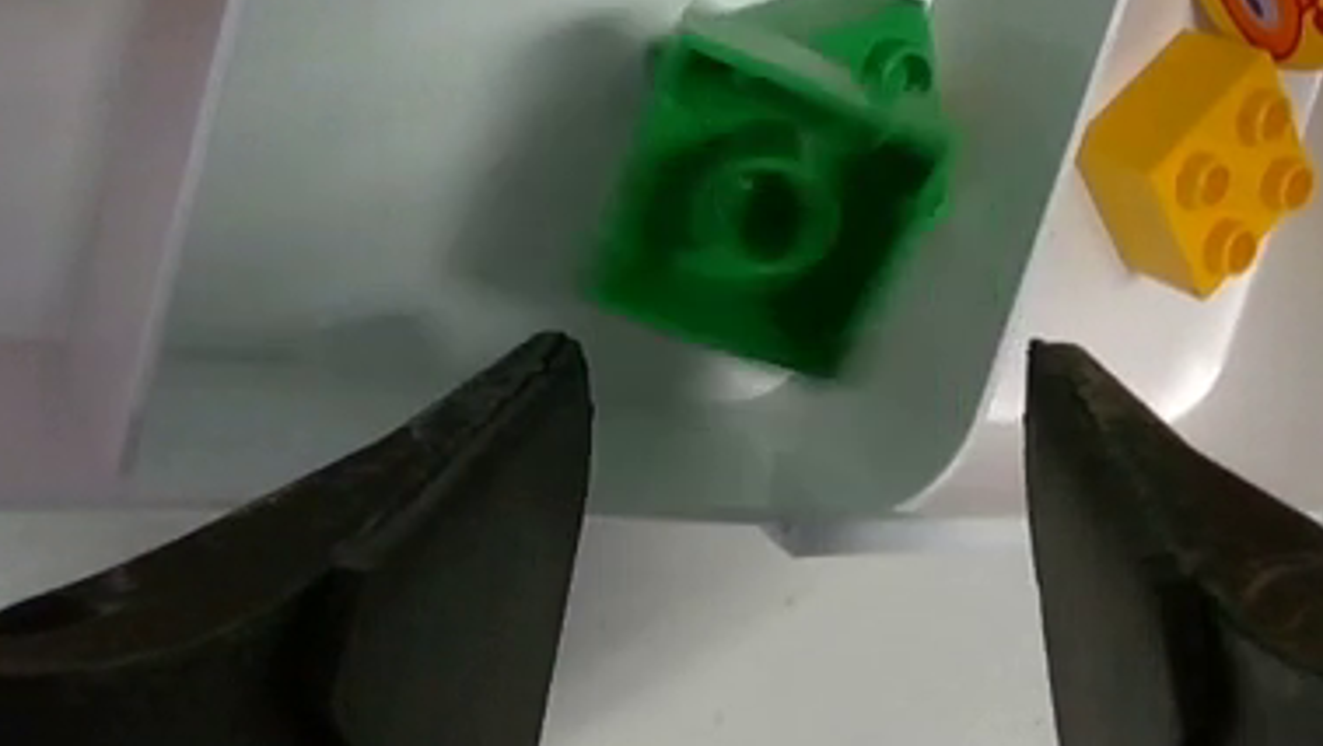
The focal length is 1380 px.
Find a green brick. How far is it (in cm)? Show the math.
Location: (782, 187)
Edges: (728, 352), (823, 55)
Apparent span = sqrt((823 - 728)^2 + (352 - 55)^2) = 312 px
Actual span ≈ 3.9 cm
Depth = focal length * actual span / apparent span = 1380 * 3.9 / 312 = 17.2 cm
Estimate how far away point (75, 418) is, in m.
0.134
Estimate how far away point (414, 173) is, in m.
0.166
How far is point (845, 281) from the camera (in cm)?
17.6
